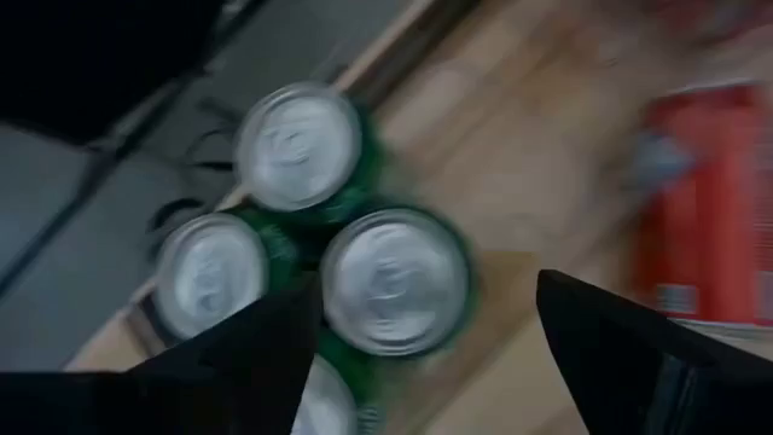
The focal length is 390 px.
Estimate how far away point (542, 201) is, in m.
0.252
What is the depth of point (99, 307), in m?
1.349
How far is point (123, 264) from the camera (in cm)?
133.9
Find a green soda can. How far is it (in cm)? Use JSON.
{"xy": [230, 254], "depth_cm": 15.9}
